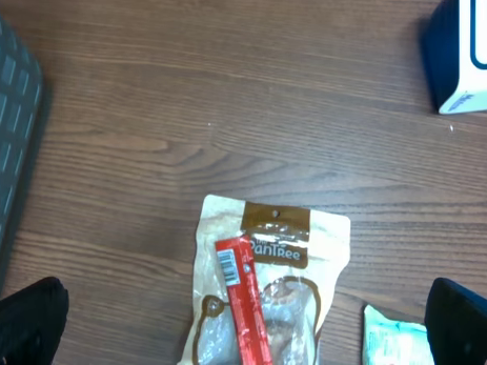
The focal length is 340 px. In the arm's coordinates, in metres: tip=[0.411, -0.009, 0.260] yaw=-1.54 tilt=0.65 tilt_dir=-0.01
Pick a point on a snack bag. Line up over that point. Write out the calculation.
Snack bag: at (300, 237)
Where the gripper would land: (233, 260)
Offset right in the image ≈ 0.067 m
Offset up in the image ≈ 0.023 m
Image right, in the arm's axes = (cos(yaw), sin(yaw)) = (cos(-1.54), sin(-1.54)) = (0.031, -1.000)
Image up, in the arm's axes = (-sin(yaw), cos(yaw)) = (1.000, 0.031)
Move = offset right × image right + offset up × image up = 0.067 × (0.031, -1.000) + 0.023 × (1.000, 0.031) = (0.025, -0.066) m
Goal = tip + move = (0.411, -0.009) + (0.025, -0.066) = (0.436, -0.075) m
Length of the move = √(0.025² + (-0.066)²) = 0.071 m
Lined up before the move (within 0.02 m)? 0.071 ≥ 0.02, so no
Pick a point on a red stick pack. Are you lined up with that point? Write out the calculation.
Red stick pack: at (235, 249)
Where the gripper would land: (233, 260)
Offset right in the image ≈ 0.001 m
Offset up in the image ≈ 0.010 m
Image right, in the arm's axes = (cos(yaw), sin(yaw)) = (cos(-1.54), sin(-1.54)) = (0.031, -1.000)
Image up, in the arm's axes = (-sin(yaw), cos(yaw)) = (1.000, 0.031)
Move = offset right × image right + offset up × image up = 0.001 × (0.031, -1.000) + 0.010 × (1.000, 0.031) = (0.010, -0.001) m
Goal = tip + move = (0.411, -0.009) + (0.010, -0.001) = (0.421, -0.010) m
Length of the move = √(0.010² + (-0.001)²) = 0.010 m
Lined up (within 0.02 m)? 0.010 < 0.02, so yes
